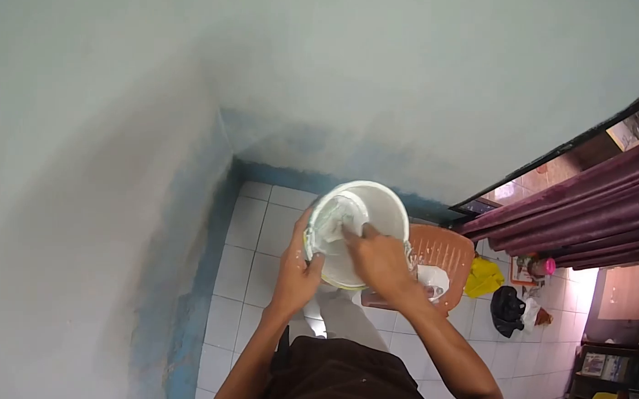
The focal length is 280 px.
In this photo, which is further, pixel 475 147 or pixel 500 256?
pixel 500 256

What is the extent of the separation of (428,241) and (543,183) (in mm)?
1690

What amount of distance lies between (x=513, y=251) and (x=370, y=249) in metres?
1.647

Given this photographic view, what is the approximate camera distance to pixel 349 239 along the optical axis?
45.2cm

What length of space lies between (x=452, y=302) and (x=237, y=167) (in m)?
1.228

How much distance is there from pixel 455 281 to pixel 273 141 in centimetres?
103.1

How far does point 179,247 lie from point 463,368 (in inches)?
34.39

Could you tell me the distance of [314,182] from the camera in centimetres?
150.7

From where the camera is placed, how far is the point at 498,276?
1403 millimetres

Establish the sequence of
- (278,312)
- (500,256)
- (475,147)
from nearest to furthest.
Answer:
(278,312) < (475,147) < (500,256)

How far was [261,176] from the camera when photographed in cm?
152.1

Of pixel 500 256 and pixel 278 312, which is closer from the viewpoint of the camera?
pixel 278 312

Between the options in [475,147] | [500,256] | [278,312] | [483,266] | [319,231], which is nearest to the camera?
[278,312]

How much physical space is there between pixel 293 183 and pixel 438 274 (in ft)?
2.923

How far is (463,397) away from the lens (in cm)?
31.5

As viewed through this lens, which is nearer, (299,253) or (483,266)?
(299,253)

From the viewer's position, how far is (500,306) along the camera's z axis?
144.8cm

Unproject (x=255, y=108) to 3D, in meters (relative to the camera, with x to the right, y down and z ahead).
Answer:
(-0.220, -0.319, 0.925)

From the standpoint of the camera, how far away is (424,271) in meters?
1.162

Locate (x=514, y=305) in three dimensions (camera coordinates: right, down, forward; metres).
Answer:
(1.314, 0.662, 1.444)

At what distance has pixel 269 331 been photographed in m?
0.373

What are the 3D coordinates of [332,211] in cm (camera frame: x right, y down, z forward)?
(2.3, 2.3, 52.6)

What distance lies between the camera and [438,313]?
14.49 inches
